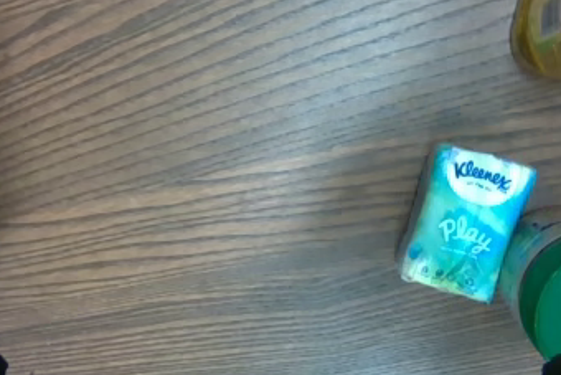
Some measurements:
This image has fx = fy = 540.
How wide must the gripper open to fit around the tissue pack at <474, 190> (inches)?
about 2.0 inches

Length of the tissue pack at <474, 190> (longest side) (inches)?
about 2.9 inches

